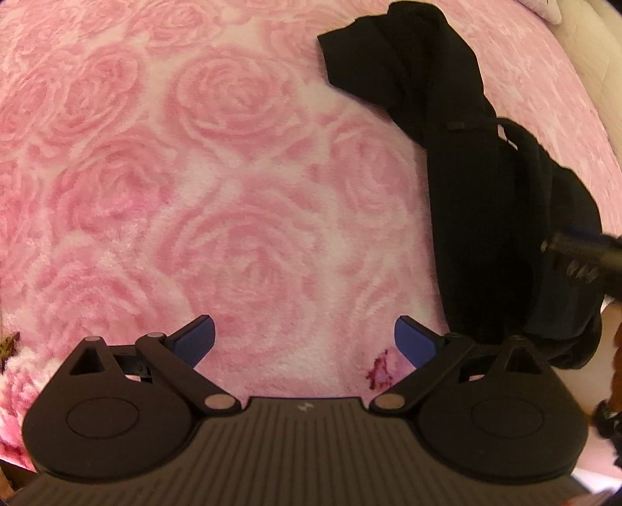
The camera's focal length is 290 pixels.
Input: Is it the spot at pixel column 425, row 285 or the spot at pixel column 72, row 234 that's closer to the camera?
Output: the spot at pixel column 72, row 234
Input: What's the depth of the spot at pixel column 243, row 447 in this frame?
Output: 0.048 meters
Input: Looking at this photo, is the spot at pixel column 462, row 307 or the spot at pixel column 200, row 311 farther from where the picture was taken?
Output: the spot at pixel column 462, row 307
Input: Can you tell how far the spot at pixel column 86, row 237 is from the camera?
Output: 0.171 meters
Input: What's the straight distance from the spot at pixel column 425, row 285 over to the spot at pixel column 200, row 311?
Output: 0.181 meters
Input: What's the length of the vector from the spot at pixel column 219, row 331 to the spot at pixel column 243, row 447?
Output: 0.150 meters
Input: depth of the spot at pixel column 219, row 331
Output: 0.189 meters
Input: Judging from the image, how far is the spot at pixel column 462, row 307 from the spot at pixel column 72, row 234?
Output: 0.325 meters
